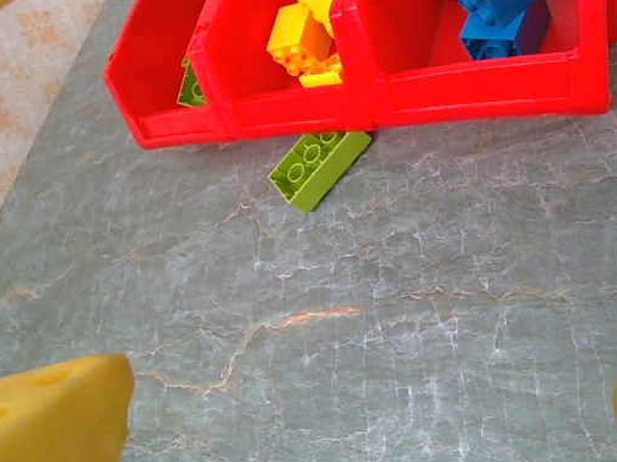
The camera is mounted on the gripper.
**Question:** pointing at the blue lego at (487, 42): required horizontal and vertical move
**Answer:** 58 mm to the right / 37 mm up

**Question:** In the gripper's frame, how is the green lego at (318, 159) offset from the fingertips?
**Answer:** 35 mm to the left / 37 mm down / 210 mm forward

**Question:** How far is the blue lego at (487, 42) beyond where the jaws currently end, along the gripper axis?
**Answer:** about 190 mm

